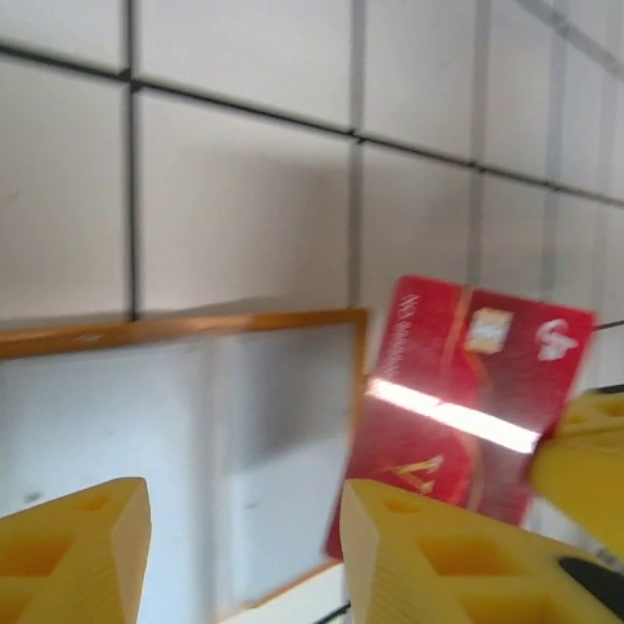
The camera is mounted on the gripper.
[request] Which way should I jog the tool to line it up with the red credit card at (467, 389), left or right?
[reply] right
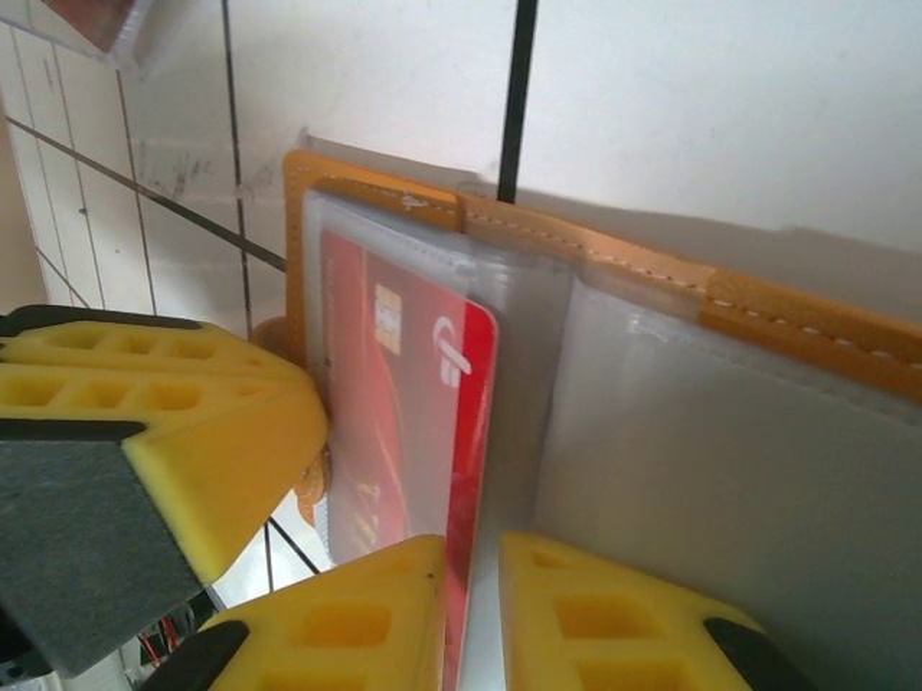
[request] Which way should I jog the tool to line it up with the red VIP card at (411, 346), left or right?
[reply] left
